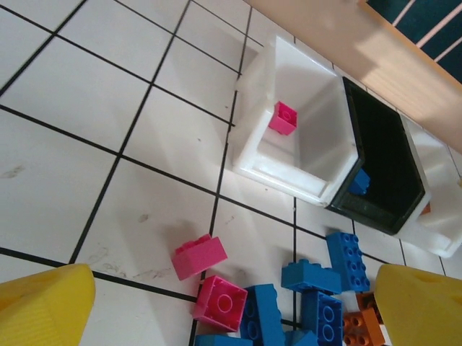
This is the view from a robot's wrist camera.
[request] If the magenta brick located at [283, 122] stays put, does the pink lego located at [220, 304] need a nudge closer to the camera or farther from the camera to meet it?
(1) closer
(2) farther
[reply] 2
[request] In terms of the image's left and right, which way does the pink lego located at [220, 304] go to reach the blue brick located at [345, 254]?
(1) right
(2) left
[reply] 1
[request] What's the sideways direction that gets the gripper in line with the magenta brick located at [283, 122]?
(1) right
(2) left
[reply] 1
